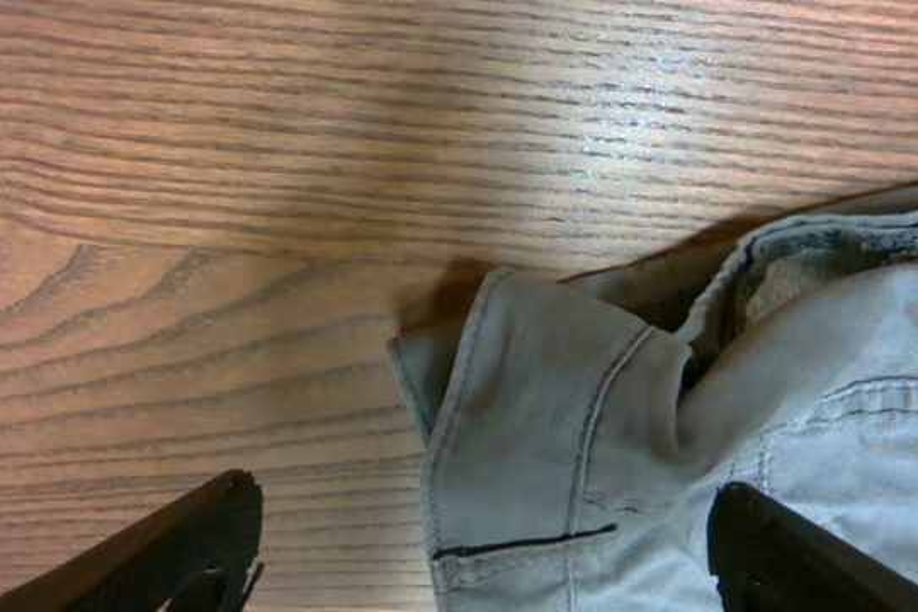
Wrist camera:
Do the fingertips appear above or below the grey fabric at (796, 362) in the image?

Below

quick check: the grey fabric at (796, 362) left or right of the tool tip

Right

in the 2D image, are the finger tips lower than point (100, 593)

No

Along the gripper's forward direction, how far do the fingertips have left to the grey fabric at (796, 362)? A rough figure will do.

5 centimetres

